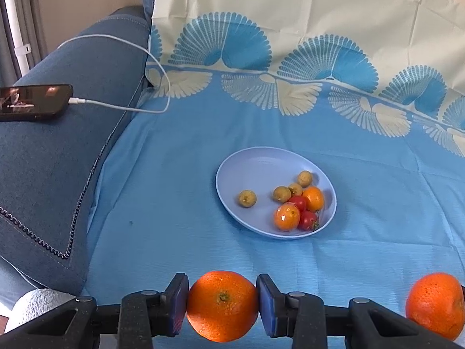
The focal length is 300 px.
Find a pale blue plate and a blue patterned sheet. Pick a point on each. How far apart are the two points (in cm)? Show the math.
Pale blue plate: pixel (259, 170), depth ≈ 49.6 cm
Blue patterned sheet: pixel (434, 188), depth ≈ 53.0 cm
Gap across the image ≈ 40.1 cm
Depth gap = 53.0 - 49.6 = 3.4 cm
Distance = √(gap across the image² + depth gap²) = √(40.1² + 3.4²) = 40.2 cm
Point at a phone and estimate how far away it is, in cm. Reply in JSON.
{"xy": [32, 101], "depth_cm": 30.7}
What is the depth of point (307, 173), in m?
0.48
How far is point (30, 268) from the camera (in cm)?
25.6
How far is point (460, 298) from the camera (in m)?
0.10
